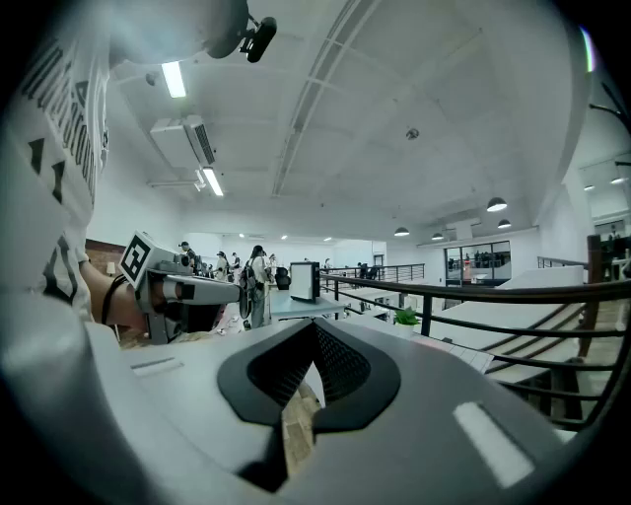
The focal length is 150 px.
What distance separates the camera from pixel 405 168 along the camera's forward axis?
10.775ft

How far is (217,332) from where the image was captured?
1981 millimetres

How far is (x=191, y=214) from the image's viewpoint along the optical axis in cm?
376.4

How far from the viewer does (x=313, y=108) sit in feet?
5.539

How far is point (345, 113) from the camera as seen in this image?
2009 millimetres

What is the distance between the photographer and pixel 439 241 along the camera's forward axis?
19.373 feet

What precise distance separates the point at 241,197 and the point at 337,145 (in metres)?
3.294

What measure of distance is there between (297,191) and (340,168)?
1656 mm

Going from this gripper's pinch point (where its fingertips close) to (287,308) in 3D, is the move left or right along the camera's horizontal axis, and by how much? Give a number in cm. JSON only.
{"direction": "left", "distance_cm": 30.1}

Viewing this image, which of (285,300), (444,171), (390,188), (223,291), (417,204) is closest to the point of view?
(223,291)

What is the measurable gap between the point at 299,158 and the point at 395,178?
2.749 m

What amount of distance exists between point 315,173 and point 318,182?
469 millimetres

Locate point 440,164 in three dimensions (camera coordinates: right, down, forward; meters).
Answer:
(3.164, -2.087, 2.876)

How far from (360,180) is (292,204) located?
2253 millimetres

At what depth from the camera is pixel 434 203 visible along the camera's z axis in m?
4.906

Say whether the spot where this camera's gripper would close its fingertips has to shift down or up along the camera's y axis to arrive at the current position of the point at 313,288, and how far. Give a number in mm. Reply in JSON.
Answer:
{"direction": "down", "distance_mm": 423}

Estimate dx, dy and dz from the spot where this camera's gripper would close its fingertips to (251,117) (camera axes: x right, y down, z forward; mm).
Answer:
(-1069, -2148, 1761)

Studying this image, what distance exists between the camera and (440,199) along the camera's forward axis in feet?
14.938

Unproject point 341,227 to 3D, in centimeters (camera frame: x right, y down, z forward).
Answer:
(86.0, -63.5, 518.3)

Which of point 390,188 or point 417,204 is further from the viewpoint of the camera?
point 417,204

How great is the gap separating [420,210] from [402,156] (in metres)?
3.687

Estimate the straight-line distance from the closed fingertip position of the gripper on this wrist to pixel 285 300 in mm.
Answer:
1822

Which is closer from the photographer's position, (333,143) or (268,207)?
(333,143)

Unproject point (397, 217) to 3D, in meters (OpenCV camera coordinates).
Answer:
(3.359, -1.158, 5.691)

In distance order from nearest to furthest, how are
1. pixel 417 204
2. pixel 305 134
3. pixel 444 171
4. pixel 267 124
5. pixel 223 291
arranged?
pixel 223 291 < pixel 267 124 < pixel 305 134 < pixel 444 171 < pixel 417 204

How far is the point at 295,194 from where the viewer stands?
477.6 cm
